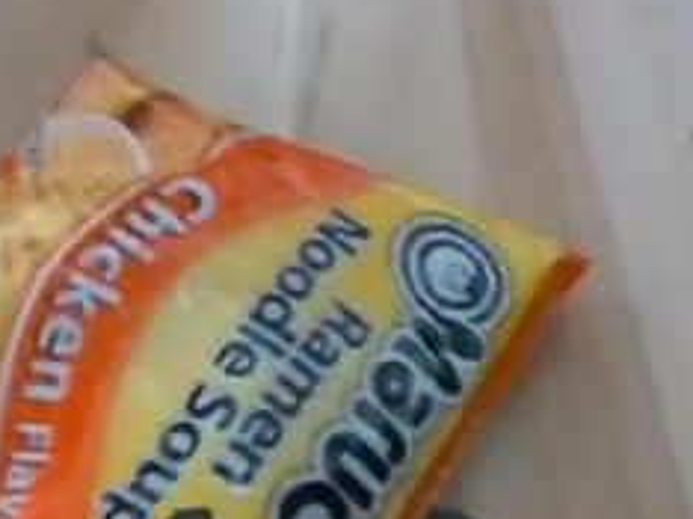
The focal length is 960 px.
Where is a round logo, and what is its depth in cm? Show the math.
Location: (451, 271)
Endpoints: (394, 250), (508, 285)
Size in pixels = sqrt((508 - 394)^2 + (285 - 250)^2) = 119 px
True size ≈ 2.2 cm
Depth = focal length * true size / size in pixels = 960 * 2.2 / 119 = 17.7 cm
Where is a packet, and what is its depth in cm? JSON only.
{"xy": [188, 324], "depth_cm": 15.8}
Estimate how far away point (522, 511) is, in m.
0.174
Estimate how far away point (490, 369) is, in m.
0.168
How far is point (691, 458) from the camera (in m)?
0.181
